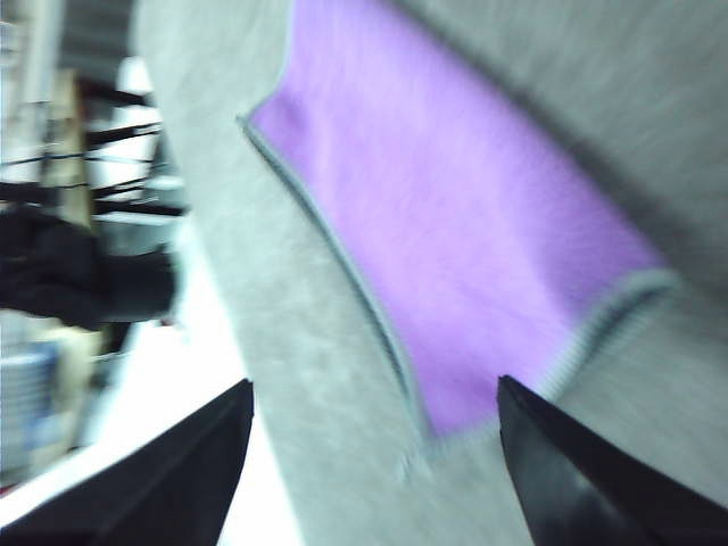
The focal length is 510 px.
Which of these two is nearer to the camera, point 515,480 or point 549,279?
point 515,480

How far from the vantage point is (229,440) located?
104mm

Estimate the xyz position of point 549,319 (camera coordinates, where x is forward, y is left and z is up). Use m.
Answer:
(0.170, -0.058, -0.016)

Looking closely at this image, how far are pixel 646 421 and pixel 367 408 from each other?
0.14m

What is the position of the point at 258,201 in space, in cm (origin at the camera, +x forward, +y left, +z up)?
(36.1, 8.1, 4.9)

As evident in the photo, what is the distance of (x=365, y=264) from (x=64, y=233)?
0.33 meters

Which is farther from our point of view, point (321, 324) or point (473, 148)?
point (321, 324)

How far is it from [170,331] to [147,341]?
8.1 cm

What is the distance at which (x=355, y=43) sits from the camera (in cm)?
25.0

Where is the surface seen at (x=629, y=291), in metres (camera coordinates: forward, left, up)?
(0.149, -0.074, -0.006)

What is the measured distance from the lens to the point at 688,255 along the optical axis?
14.5 cm

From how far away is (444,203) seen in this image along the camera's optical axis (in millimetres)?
213

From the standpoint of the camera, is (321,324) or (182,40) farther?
(182,40)

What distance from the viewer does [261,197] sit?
0.36 metres

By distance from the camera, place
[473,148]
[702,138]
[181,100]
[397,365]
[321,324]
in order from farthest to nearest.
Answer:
[181,100] > [321,324] > [397,365] > [473,148] > [702,138]

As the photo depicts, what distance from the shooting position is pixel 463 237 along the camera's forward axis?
20.5 cm

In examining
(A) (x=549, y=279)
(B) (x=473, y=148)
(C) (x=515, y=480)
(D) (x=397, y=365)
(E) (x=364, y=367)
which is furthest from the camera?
(E) (x=364, y=367)

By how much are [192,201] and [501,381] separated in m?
0.40

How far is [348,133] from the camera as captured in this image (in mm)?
266

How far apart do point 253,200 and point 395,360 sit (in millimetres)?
195

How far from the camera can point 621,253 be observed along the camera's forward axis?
0.15 metres

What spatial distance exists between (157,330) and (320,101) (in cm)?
36.0

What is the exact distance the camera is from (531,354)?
0.18 m
